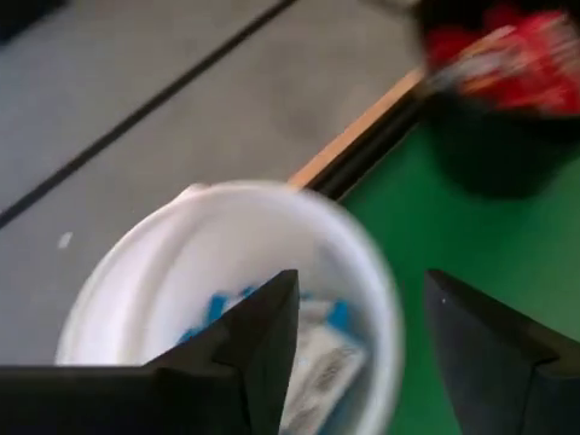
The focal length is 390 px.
**Question:** Estimate the camera's range to the spot at pixel 21,19. Measure in m. Leave out the unit.
**Answer:** 2.19

**Question:** Judging from the image, how far is the spot at pixel 407,415 from the spot at pixel 35,162 (m)? Leave out the unit.
**Answer:** 1.90

**Question:** how far away is the spot at pixel 35,162 from the camera in this shot
Measure in m. Leave out the unit.
**Answer:** 1.73

**Question:** Tell me the distance between the camera and the spot at pixel 517,329. Measure in m. Leave out the unit.
**Answer:** 0.07

**Question:** For the spot at pixel 407,415 and the spot at pixel 86,224, whose distance to the camera is larger?
**Answer:** spot at pixel 86,224

**Question:** Report the depth value at the spot at pixel 93,133. Measure in m. Leave out the unit.
**Answer:** 1.73

**Question:** camera to the spot at pixel 232,351 distance pls
Measure in m. Leave out the unit.
**Answer:** 0.06

